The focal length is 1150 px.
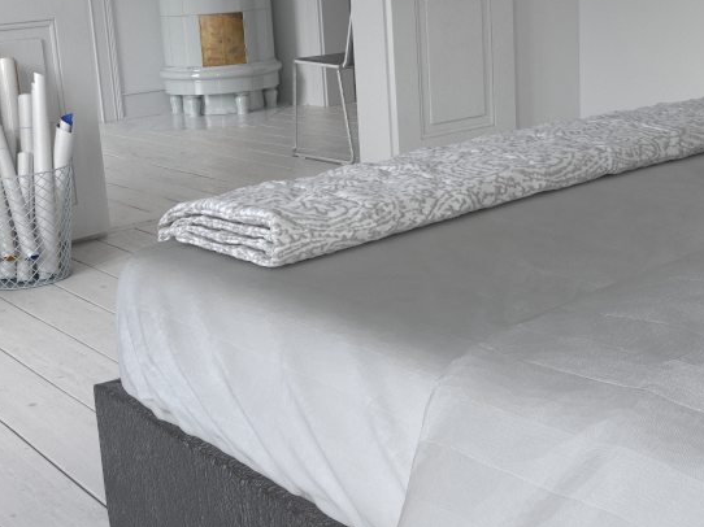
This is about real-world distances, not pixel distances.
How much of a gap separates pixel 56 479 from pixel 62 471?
0.04m

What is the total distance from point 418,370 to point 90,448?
4.32ft

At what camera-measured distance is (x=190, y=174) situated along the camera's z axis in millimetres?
5199

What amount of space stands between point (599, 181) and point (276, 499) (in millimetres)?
699

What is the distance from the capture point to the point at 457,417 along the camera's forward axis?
1.02 metres

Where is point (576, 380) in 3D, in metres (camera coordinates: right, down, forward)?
(0.19, 0.10, 0.98)

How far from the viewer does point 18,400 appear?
8.30 feet

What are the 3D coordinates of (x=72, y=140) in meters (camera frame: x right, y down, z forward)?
(-0.86, -0.38, 3.52)

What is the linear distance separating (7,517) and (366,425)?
42.7 inches

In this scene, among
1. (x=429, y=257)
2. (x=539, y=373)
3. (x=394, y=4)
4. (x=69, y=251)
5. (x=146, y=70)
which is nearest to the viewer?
(x=539, y=373)

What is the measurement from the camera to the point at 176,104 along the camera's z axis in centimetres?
741

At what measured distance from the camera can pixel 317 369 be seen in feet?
3.95

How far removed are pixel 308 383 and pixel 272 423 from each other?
0.29 feet

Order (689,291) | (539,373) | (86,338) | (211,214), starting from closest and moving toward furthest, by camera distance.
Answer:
1. (539,373)
2. (689,291)
3. (211,214)
4. (86,338)

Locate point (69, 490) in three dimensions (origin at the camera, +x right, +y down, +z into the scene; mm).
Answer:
(-513, 411, 2076)

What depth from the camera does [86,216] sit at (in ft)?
13.0

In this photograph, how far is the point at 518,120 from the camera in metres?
5.21

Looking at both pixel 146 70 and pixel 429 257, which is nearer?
pixel 429 257

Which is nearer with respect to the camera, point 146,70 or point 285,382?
point 285,382

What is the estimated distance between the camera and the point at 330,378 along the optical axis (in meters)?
1.19

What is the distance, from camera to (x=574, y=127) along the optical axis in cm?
185

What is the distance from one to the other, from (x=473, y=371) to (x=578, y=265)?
1.00 ft

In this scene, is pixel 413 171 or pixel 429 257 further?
pixel 413 171
